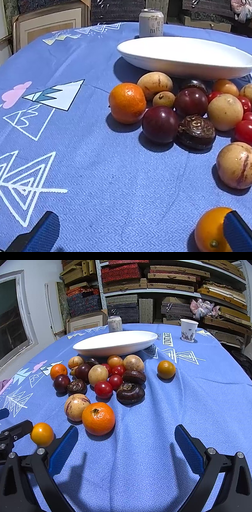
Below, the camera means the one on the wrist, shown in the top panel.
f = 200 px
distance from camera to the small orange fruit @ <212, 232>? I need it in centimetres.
10.4 cm
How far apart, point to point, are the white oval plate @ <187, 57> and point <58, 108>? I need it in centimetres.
28.5 cm
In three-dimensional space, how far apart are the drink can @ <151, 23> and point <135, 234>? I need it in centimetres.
49.0 cm
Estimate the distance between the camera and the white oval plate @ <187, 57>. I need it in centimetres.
39.8 cm
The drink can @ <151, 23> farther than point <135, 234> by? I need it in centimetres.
33.4 cm
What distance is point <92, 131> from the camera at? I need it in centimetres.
23.1 cm
